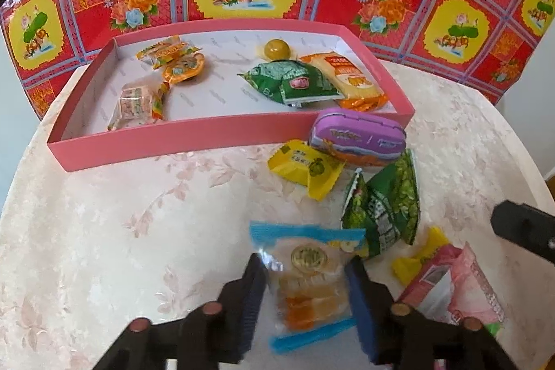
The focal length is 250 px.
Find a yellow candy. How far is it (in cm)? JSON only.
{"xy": [296, 162], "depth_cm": 14.7}
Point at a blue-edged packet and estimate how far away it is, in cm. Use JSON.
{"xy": [303, 260], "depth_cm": 10.5}
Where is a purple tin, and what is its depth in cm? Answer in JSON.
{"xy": [359, 138], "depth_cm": 13.7}
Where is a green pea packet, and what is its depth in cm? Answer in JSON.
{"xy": [382, 204], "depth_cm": 12.3}
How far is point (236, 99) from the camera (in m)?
0.187
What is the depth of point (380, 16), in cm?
23.9
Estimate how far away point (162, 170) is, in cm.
14.3
